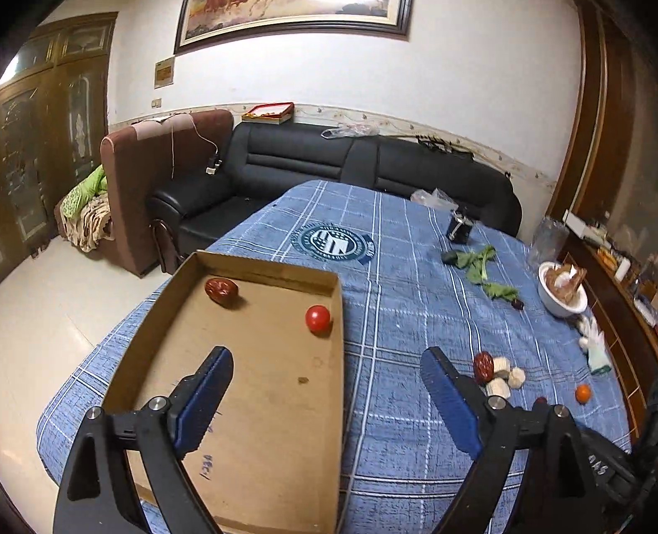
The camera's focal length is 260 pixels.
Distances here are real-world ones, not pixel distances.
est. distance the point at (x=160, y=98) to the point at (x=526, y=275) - 284.7cm
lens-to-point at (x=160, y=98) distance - 162.3cm
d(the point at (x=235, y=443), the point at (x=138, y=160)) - 143.6cm
